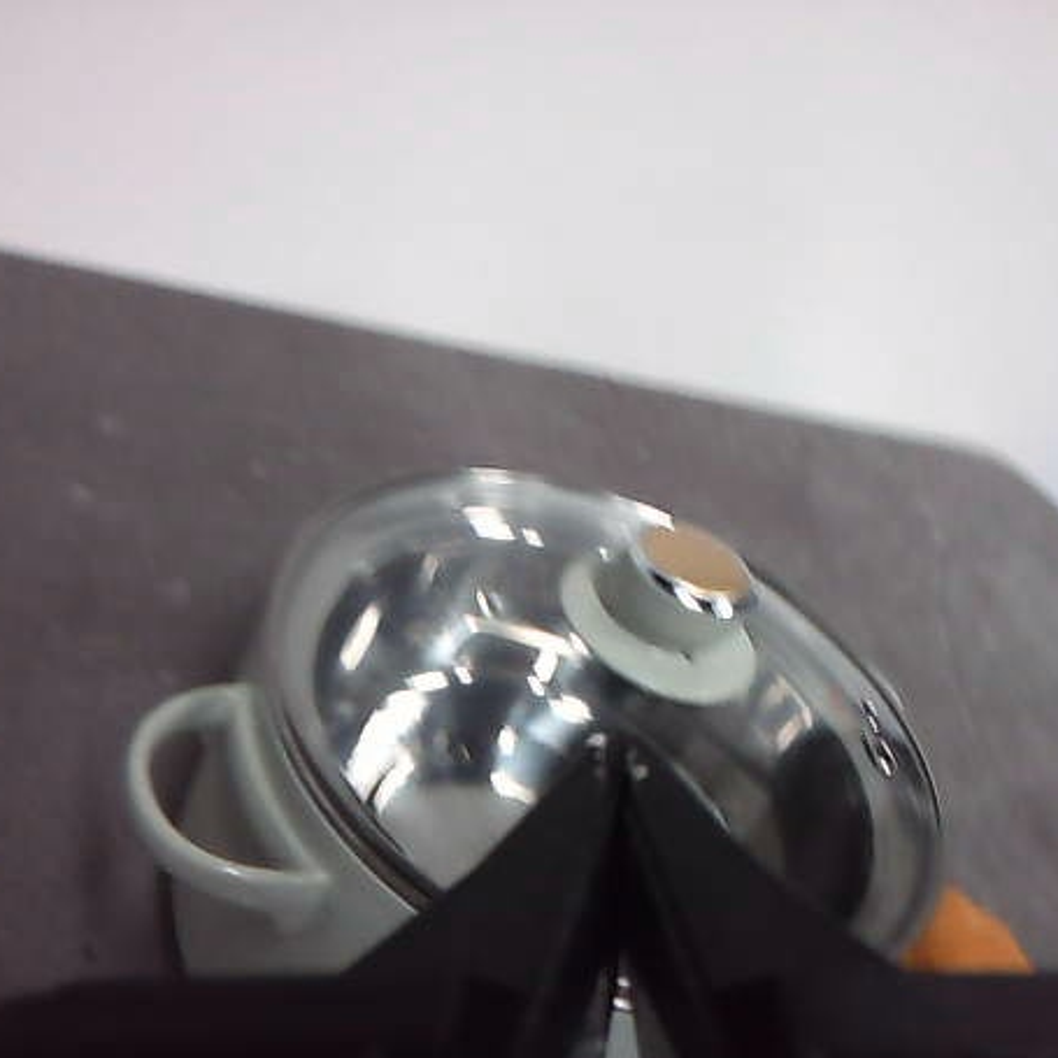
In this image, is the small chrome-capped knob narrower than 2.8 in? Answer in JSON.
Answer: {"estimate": true}
